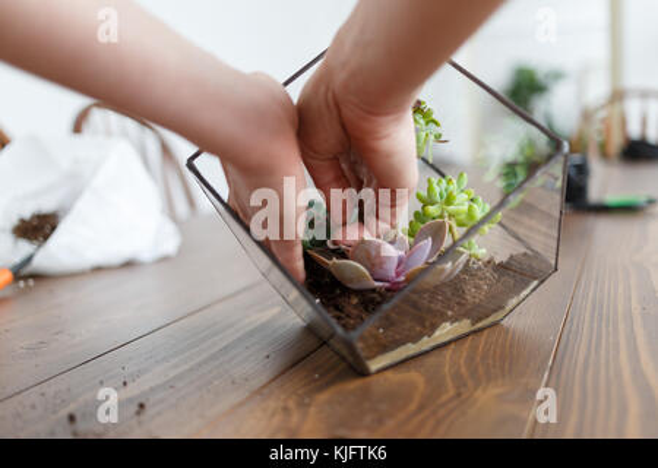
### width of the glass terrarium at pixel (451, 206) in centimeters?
21.3 cm

